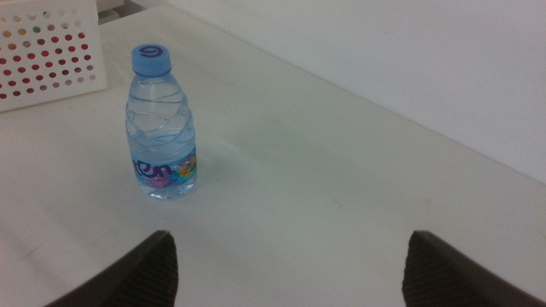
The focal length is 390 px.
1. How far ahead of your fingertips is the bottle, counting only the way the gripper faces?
242mm.
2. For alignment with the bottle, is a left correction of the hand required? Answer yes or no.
Yes.
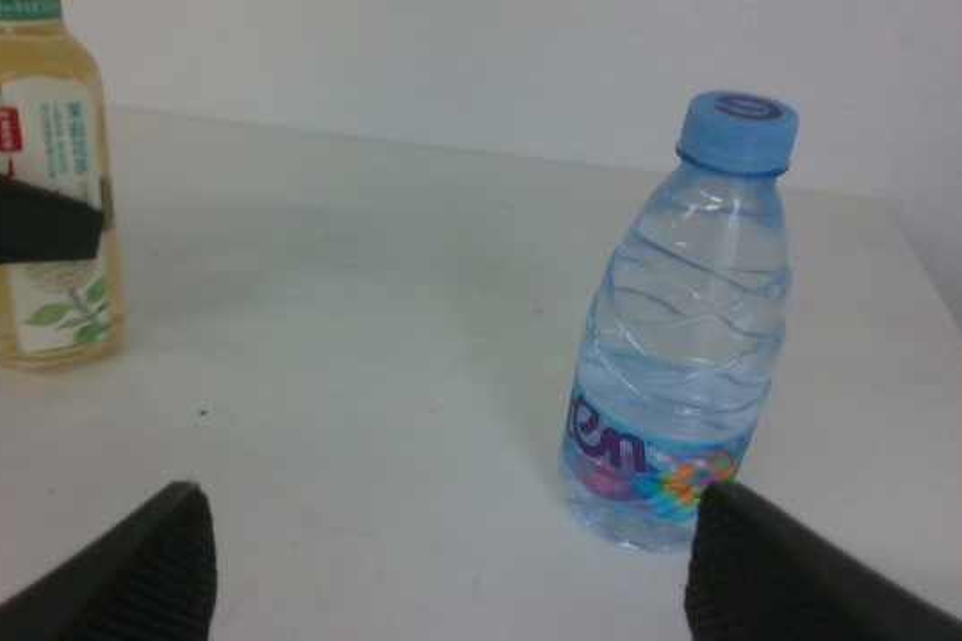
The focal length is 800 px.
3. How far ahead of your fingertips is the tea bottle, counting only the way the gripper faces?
208mm.
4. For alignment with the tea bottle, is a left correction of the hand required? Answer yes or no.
Yes.
